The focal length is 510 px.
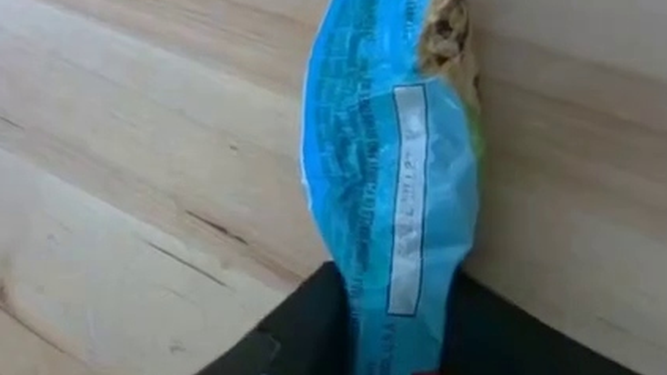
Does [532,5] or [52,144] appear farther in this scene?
[52,144]

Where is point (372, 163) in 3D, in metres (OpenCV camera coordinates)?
(0.007, -0.004, 0.087)

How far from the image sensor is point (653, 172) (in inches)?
3.69

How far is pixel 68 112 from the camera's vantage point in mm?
136

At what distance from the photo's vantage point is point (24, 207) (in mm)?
141

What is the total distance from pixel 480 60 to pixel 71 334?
12.4 cm

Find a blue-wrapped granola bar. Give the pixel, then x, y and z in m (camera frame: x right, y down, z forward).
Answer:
(393, 144), at (0.010, -0.007, 0.086)

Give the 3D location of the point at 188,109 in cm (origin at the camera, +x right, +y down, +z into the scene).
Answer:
(-3.5, -1.9, 12.4)

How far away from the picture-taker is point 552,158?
9.9 centimetres

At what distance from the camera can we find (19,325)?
14.2 centimetres

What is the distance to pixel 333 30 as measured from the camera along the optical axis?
0.09 m

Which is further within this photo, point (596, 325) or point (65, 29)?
point (65, 29)

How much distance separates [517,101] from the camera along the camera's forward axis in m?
0.10

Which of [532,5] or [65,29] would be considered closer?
[532,5]

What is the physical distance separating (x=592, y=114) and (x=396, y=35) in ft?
0.14

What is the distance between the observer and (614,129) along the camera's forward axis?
0.10 meters

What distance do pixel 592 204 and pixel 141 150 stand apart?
0.10m
